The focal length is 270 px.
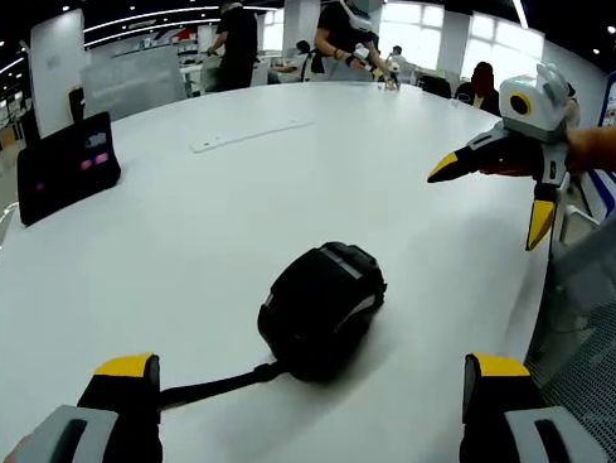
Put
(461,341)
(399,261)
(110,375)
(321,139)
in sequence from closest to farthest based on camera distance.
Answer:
(110,375)
(461,341)
(399,261)
(321,139)

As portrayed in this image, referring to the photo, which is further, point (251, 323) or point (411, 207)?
point (411, 207)

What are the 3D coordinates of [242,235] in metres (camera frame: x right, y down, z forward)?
(-0.075, 0.004, 0.299)

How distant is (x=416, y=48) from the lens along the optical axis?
4.53 meters

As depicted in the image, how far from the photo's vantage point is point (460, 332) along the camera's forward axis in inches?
8.12

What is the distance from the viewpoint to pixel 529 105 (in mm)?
171

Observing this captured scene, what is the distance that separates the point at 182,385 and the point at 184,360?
0.073ft

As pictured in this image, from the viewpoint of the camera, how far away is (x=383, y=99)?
1.04 metres

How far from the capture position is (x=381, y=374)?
0.18 meters

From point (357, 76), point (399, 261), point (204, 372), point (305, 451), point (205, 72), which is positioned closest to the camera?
point (305, 451)

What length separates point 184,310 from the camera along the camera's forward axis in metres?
0.21

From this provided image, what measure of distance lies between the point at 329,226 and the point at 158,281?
20.4 centimetres

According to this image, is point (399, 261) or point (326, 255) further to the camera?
point (399, 261)

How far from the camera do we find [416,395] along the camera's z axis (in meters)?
0.16

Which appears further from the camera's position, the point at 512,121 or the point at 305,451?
the point at 512,121

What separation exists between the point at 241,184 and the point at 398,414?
0.35 metres

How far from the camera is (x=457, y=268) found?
271 mm

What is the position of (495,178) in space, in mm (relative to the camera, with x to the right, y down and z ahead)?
(424, -122, 489)

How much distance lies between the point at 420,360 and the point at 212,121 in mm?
707

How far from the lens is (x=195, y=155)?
47.1 cm

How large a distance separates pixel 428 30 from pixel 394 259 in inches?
248.92

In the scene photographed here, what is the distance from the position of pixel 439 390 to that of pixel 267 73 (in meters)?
3.51

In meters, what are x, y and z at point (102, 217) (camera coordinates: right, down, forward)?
(-0.308, -0.022, 0.313)
